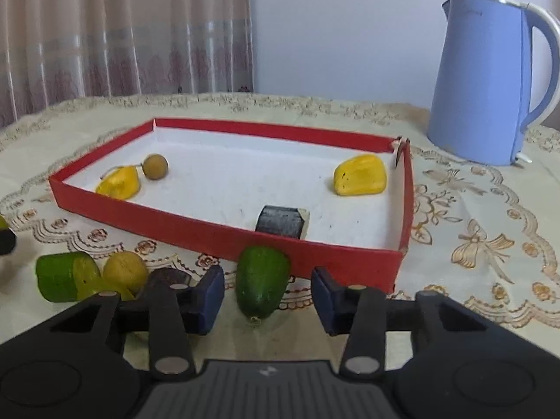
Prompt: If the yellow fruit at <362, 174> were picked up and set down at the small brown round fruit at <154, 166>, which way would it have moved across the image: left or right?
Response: left

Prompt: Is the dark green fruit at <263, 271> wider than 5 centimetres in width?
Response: no

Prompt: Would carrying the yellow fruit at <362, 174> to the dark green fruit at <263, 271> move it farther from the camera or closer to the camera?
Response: closer

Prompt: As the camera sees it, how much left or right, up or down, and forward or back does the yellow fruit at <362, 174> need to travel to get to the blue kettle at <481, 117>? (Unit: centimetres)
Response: right: 20 centimetres, then up: 8 centimetres, then forward: 7 centimetres

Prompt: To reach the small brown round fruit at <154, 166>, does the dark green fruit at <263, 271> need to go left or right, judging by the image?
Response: left

